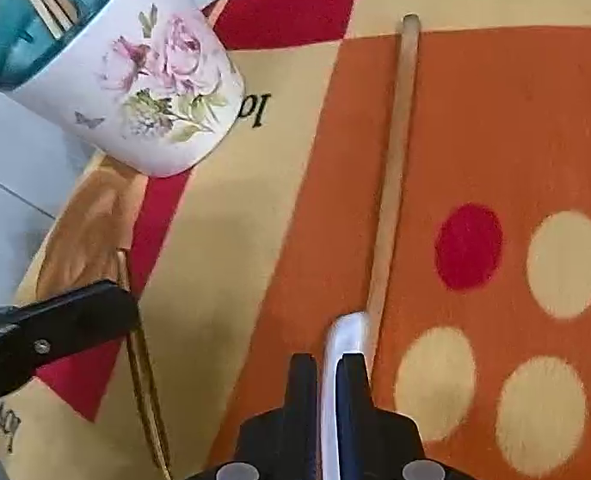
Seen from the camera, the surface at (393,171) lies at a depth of 23 cm.
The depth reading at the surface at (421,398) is 18 cm.
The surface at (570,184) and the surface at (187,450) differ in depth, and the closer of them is the surface at (570,184).
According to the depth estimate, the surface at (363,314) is 21 cm from the camera.
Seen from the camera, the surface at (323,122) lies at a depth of 27 cm.
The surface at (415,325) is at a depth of 20 cm.
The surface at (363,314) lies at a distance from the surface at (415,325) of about 2 cm.
